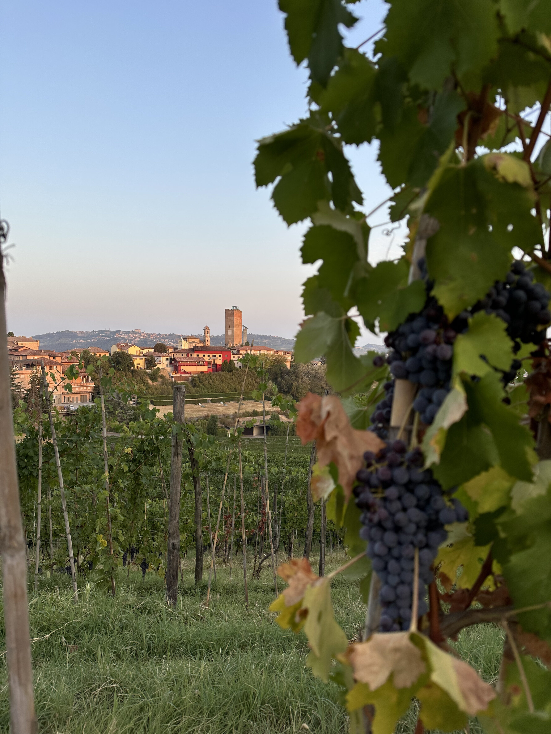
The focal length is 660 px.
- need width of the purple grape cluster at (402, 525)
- 10.6 centimetres
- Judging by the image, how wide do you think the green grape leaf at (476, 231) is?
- 10.9 centimetres
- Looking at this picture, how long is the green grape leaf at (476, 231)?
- 16.3 centimetres
